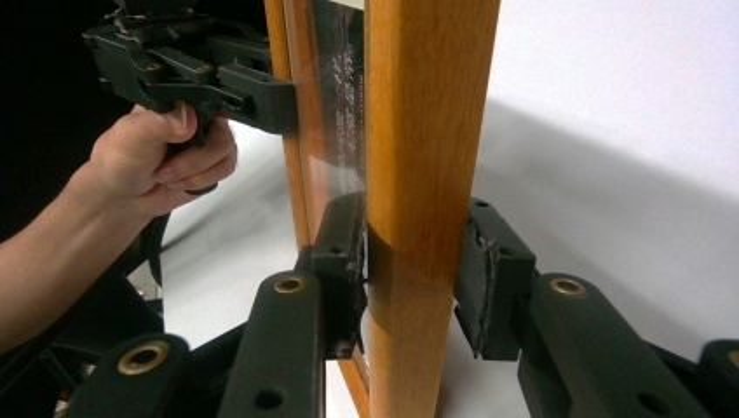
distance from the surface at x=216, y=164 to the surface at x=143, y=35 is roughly 0.09 m
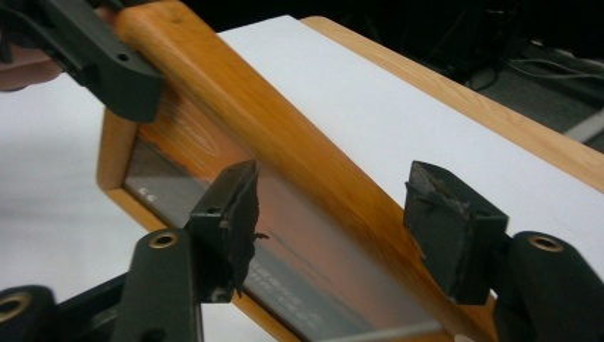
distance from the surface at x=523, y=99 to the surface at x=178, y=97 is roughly 1.77 m
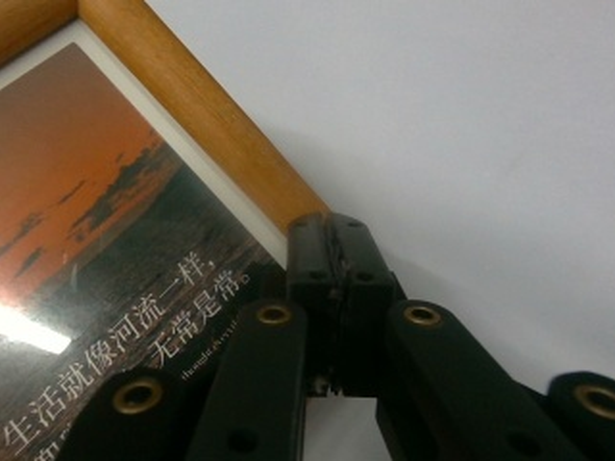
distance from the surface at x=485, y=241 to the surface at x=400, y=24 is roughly 0.12 m
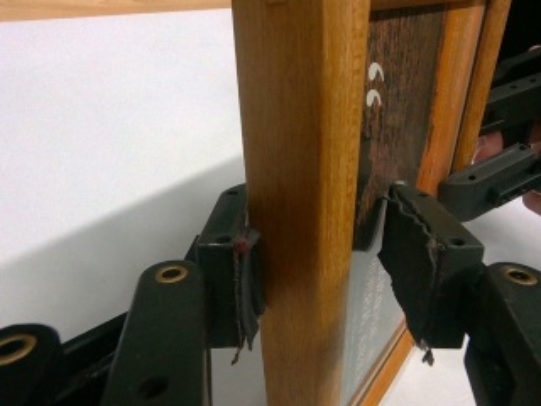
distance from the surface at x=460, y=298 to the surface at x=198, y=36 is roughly 0.35 m
